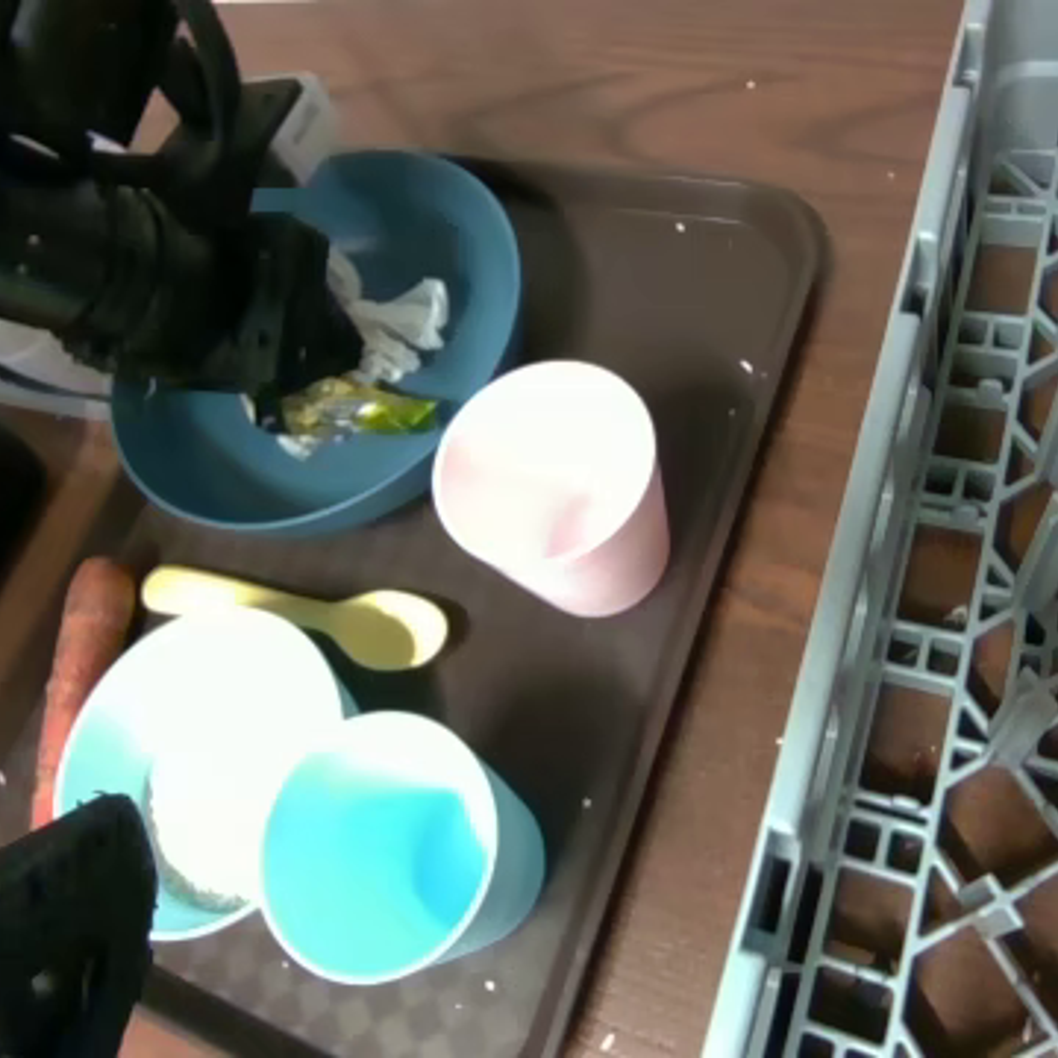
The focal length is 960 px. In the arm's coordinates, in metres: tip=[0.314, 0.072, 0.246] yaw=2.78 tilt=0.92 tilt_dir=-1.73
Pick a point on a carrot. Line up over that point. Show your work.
Carrot: at (98, 606)
Going straight down, the gripper lands at: (774, 952)
Offset right in the image ≈ -0.289 m
Offset up in the image ≈ 0.141 m
Image right, in the arm's axes = (cos(yaw), sin(yaw)) = (cos(2.78), sin(2.78)) = (-0.935, 0.354)
Image up, in the arm's axes = (-sin(yaw), cos(yaw)) = (-0.354, -0.935)
Move = offset right * image right + offset up * image up = -0.289 * (-0.935, 0.354) + 0.141 * (-0.354, -0.935) = (0.220, -0.234) m
Goal = tip + move = (0.314, 0.072) + (0.220, -0.234) = (0.534, -0.162) m
Distance to move = sqrt(0.220^2 + (-0.234)^2) = 0.321 m
Lined up already (within 0.02 m)? 0.321 >= 0.02, so no
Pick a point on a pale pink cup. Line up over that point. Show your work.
Pale pink cup: at (548, 480)
Going straight down, the gripper lands at: (774, 952)
Offset right in the image ≈ -0.077 m
Offset up in the image ≈ 0.165 m
Image right, in the arm's axes = (cos(yaw), sin(yaw)) = (cos(2.78), sin(2.78)) = (-0.935, 0.354)
Image up, in the arm's axes = (-sin(yaw), cos(yaw)) = (-0.354, -0.935)
Move = offset right * image right + offset up * image up = -0.077 * (-0.935, 0.354) + 0.165 * (-0.354, -0.935) = (0.014, -0.182) m
Goal = tip + move = (0.314, 0.072) + (0.014, -0.182) = (0.328, -0.110) m
Distance to move = sqrt(0.014^2 + (-0.182)^2) = 0.183 m
Lined up already (within 0.02 m)? 0.183 >= 0.02, so no
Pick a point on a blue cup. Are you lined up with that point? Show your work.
Blue cup: at (407, 847)
Going straight down, the gripper lands at: (774, 952)
Offset right in the image ≈ -0.139 m
Offset up in the image ≈ 0.038 m
Image right, in the arm's axes = (cos(yaw), sin(yaw)) = (cos(2.78), sin(2.78)) = (-0.935, 0.354)
Image up, in the arm's axes = (-sin(yaw), cos(yaw)) = (-0.354, -0.935)
Move = offset right * image right + offset up * image up = -0.139 * (-0.935, 0.354) + 0.038 * (-0.354, -0.935) = (0.117, -0.085) m
Goal = tip + move = (0.314, 0.072) + (0.117, -0.085) = (0.431, -0.013) m
Distance to move = sqrt(0.117^2 + (-0.085)^2) = 0.145 m
Lined up (within 0.02 m)? 0.145 >= 0.02, so no
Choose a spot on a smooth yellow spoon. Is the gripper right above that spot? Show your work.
Smooth yellow spoon: at (386, 627)
Going straight down, the gripper lands at: (774, 952)
Offset right in the image ≈ -0.157 m
Offset up in the image ≈ 0.126 m
Image right, in the arm's axes = (cos(yaw), sin(yaw)) = (cos(2.78), sin(2.78)) = (-0.935, 0.354)
Image up, in the arm's axes = (-sin(yaw), cos(yaw)) = (-0.354, -0.935)
Move = offset right * image right + offset up * image up = -0.157 * (-0.935, 0.354) + 0.126 * (-0.354, -0.935) = (0.102, -0.173) m
Goal = tip + move = (0.314, 0.072) + (0.102, -0.173) = (0.416, -0.101) m
Distance to move = sqrt(0.102^2 + (-0.173)^2) = 0.201 m
Lined up (within 0.02 m)? 0.201 >= 0.02, so no
